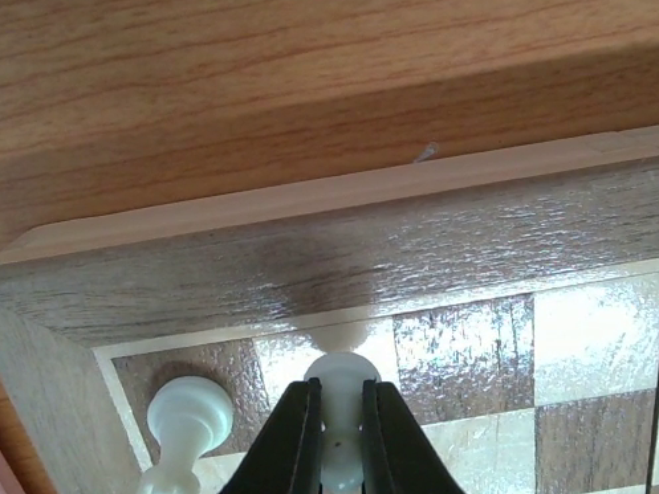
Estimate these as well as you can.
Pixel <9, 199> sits 121 millimeters from the camera.
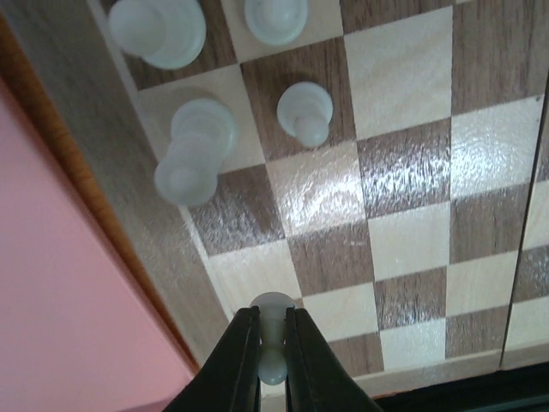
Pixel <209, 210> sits 115 millimeters from the camera.
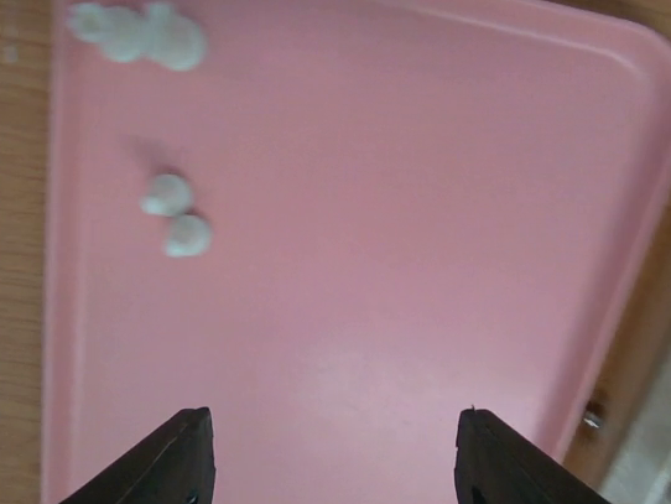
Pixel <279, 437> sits 215 millimeters from the camera.
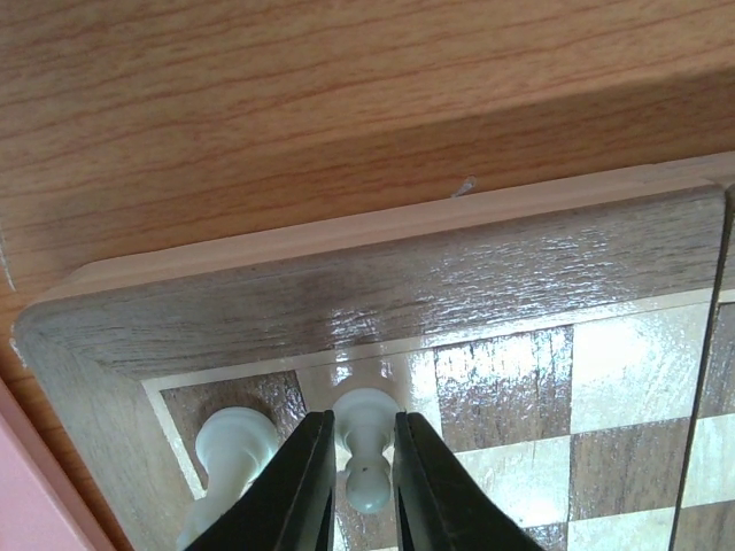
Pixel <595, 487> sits 112 millimeters from the camera.
